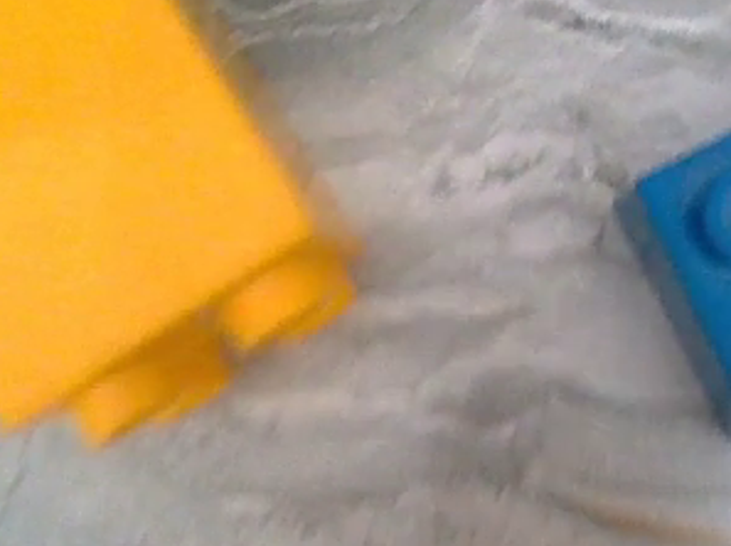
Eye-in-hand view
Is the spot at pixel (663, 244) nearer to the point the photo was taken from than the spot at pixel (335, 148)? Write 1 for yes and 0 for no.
1
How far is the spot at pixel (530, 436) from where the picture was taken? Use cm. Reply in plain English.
10.8 centimetres.
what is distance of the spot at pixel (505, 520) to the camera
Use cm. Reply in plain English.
Approximately 10.8 centimetres.
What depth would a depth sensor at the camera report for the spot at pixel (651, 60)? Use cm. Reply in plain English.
Close to 10.7 centimetres.
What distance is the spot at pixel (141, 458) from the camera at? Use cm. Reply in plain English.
Around 11.4 centimetres.
